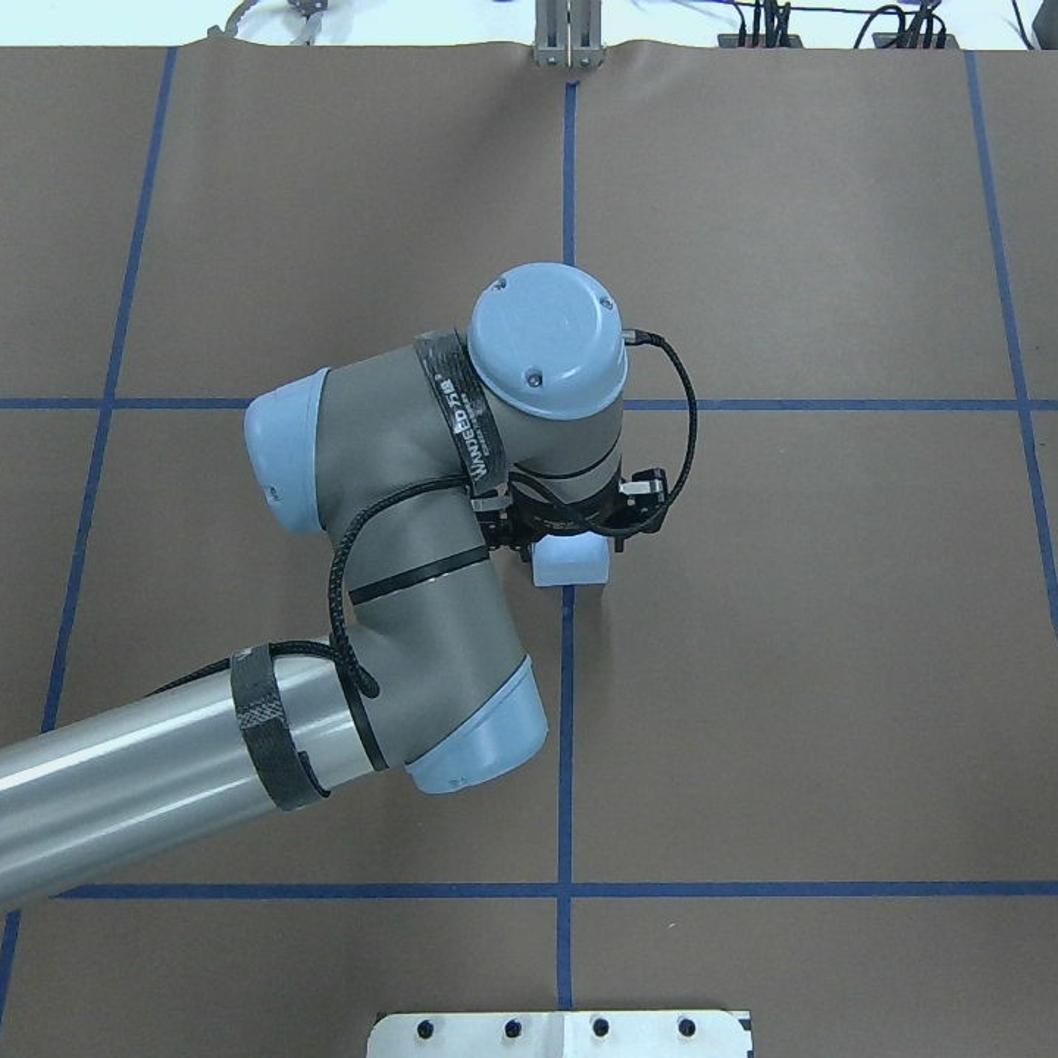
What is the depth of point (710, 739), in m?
0.795
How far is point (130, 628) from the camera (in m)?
0.824
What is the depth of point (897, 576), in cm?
84.9
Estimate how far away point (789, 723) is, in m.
0.801
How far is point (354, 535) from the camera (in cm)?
48.4
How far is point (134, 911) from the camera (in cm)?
74.6
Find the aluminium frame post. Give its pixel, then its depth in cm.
(567, 33), 99.2 cm
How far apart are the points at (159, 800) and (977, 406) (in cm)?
72.4
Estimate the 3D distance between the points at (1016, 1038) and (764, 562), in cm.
38.8
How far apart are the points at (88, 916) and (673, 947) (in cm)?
42.6
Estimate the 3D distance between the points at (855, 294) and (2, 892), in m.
0.792
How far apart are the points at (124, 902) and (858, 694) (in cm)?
57.5
